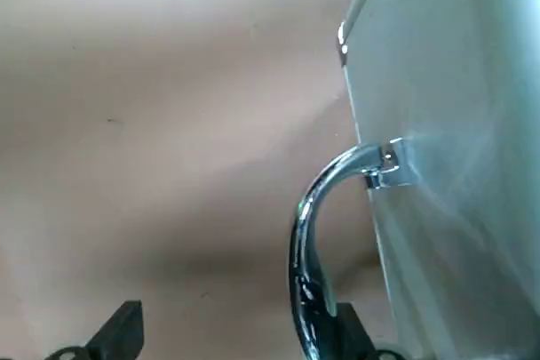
the metal handle sideways correction:
right: 1.3 in
